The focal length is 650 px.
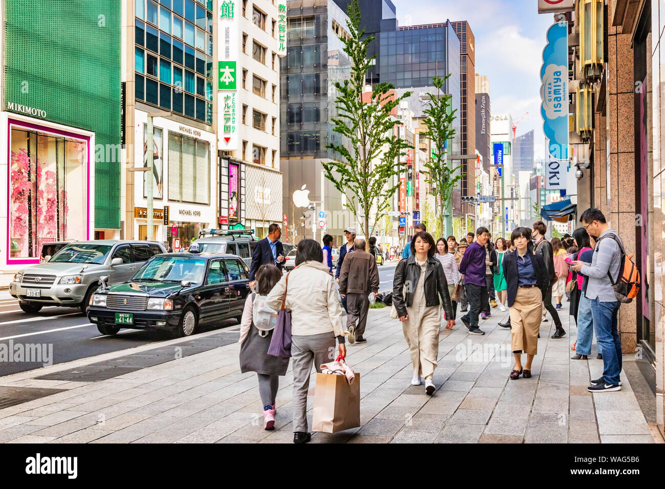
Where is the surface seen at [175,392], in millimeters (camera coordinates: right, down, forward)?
(-1867, 1751, 7727)

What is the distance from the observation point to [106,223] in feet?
119

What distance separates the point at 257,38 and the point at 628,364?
51.7 m

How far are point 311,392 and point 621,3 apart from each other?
6275 mm

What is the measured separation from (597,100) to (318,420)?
36.1ft

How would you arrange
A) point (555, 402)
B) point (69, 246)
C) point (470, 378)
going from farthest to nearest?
1. point (69, 246)
2. point (470, 378)
3. point (555, 402)

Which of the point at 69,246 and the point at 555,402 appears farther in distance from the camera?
the point at 69,246

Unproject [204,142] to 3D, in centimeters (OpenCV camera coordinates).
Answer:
(-929, -742, 4738)

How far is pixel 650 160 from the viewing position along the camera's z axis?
7.08m

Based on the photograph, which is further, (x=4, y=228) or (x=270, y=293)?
(x=4, y=228)

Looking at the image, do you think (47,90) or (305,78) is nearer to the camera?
(47,90)

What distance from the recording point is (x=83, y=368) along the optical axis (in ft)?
31.1

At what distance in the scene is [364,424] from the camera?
243 inches

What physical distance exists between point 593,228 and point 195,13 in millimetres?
44281

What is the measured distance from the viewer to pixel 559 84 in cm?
2125

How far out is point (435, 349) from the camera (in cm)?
771

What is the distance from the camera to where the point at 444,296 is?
25.5 feet

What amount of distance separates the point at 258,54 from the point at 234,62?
8055mm

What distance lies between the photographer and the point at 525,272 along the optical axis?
832 cm

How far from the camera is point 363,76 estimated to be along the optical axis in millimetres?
19438

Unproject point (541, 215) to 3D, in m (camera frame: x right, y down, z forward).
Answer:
(9.60, -1.33, 29.91)
